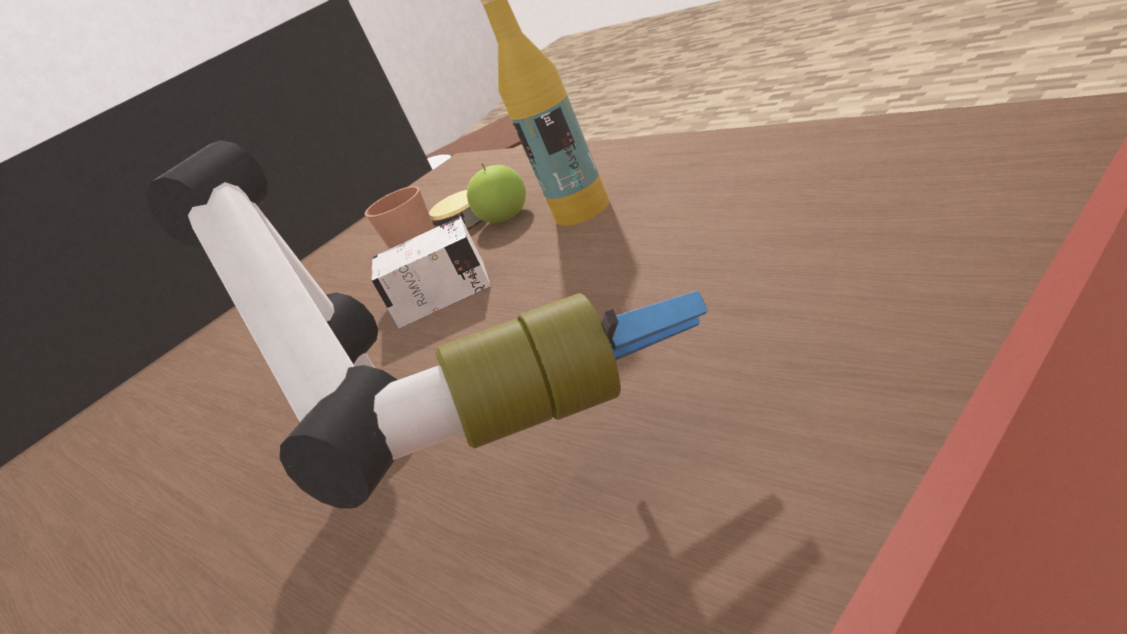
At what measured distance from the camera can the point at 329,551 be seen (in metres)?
0.69

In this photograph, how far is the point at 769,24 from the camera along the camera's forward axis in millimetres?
4997

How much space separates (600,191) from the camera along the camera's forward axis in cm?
107.9

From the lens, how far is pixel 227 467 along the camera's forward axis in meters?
0.89

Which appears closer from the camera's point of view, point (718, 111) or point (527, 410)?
point (527, 410)

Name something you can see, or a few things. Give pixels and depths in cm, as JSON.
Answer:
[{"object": "box", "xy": [429, 272], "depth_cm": 99.7}]

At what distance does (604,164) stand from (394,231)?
1.094 feet

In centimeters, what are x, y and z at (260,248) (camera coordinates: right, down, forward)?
(-23.0, -5.2, 64.1)

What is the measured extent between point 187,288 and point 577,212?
2.410 ft

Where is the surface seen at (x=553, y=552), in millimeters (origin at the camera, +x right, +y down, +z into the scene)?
(-7, 164, 590)

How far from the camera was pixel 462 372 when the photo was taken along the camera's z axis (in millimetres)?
545

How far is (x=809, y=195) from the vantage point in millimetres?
896

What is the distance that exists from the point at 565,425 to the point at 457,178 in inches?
33.29

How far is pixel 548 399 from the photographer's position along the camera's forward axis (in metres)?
0.56

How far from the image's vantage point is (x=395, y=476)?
74.9cm

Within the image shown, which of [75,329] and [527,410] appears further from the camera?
[75,329]

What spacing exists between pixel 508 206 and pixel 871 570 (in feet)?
2.92

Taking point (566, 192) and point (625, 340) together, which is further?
point (566, 192)
